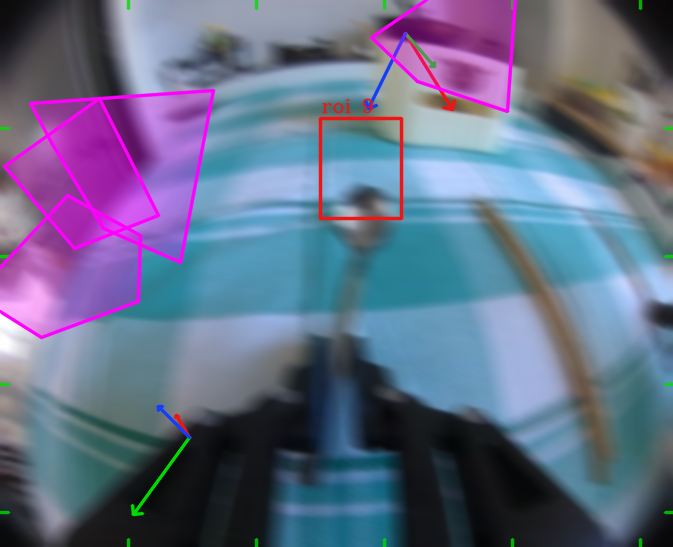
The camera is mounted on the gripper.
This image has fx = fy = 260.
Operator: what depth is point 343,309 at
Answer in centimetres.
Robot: 13.9
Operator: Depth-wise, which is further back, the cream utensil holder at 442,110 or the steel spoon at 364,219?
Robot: cream utensil holder
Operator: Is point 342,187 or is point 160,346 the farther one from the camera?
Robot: point 342,187
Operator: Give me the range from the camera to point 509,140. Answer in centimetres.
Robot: 29.4
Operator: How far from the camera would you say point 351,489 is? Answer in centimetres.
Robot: 8.3
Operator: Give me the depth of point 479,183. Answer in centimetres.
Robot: 21.0
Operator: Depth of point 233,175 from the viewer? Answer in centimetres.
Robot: 23.8
